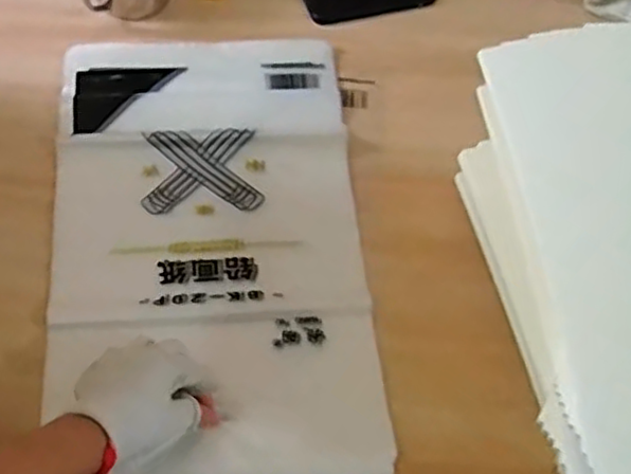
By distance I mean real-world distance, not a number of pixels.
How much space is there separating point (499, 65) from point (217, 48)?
30.9 cm

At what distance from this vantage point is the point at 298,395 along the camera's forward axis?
590 millimetres

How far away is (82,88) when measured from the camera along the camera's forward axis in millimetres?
713

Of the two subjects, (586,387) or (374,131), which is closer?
(586,387)

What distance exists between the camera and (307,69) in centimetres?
76.9

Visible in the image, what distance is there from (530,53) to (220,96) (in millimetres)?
297

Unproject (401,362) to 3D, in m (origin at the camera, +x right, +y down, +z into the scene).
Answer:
(0.072, 0.109, 0.630)

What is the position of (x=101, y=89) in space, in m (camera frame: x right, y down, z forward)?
(-0.223, -0.153, 0.716)

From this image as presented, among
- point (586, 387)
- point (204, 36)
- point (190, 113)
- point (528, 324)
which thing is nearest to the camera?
point (586, 387)

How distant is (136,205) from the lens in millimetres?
655

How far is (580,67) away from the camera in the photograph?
59.9 centimetres

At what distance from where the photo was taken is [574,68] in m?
0.600

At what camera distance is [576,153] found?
1.932ft

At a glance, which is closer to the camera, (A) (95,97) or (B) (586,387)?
(B) (586,387)

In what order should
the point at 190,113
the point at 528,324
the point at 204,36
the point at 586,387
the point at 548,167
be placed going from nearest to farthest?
the point at 586,387, the point at 528,324, the point at 548,167, the point at 190,113, the point at 204,36

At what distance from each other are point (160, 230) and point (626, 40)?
1.347ft

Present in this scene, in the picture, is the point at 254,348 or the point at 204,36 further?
the point at 204,36

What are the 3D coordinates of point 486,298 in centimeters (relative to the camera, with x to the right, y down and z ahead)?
(14.7, 5.5, 65.5)

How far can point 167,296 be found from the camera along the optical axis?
61.4 centimetres

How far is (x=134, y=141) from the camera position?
0.686 metres

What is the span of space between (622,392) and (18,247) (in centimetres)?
49.1

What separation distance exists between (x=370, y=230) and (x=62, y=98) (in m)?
0.335

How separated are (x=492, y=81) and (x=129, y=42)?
385mm
